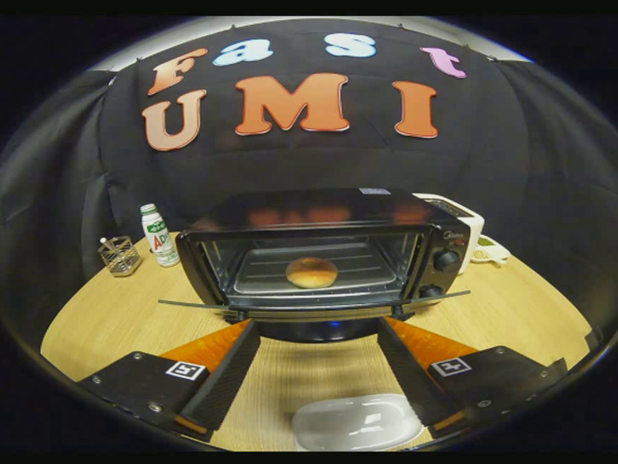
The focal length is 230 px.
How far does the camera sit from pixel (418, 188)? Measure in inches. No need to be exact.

32 in

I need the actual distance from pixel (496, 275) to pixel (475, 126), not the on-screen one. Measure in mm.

718 mm

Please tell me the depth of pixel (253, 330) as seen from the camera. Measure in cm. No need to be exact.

14 cm

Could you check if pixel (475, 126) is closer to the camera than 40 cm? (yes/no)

no

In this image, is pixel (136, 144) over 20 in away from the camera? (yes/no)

yes

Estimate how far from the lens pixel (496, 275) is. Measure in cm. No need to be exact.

39 cm

